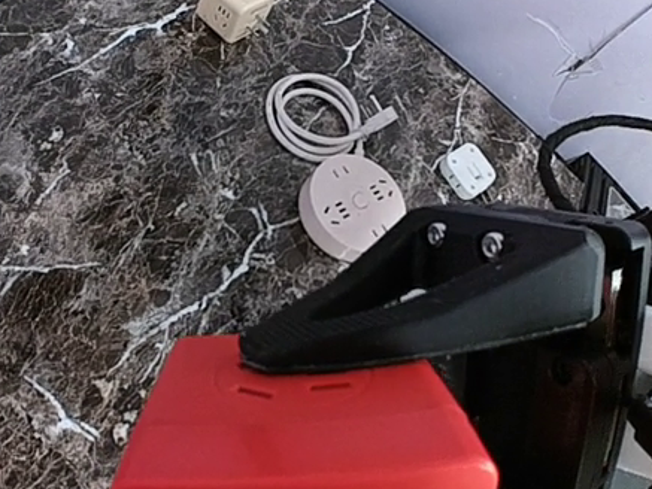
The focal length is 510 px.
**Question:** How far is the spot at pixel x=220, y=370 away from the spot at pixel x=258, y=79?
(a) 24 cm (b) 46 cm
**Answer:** b

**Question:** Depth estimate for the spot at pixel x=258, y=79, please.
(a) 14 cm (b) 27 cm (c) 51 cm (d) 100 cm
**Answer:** c

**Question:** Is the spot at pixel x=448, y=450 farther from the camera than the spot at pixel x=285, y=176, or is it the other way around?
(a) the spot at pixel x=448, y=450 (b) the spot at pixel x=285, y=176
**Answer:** b

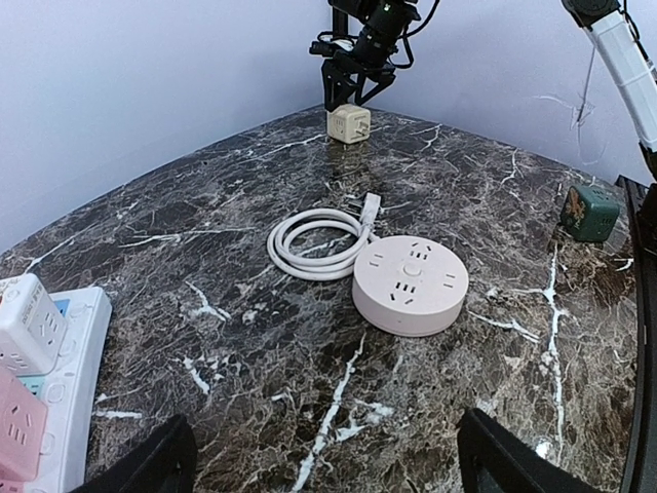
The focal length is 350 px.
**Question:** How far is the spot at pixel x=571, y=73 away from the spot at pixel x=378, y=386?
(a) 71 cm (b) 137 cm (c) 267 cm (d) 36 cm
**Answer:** a

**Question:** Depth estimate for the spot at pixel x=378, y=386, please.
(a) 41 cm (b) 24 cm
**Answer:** b

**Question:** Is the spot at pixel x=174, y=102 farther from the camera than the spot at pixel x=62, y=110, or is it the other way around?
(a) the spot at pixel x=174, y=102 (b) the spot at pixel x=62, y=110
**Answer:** a

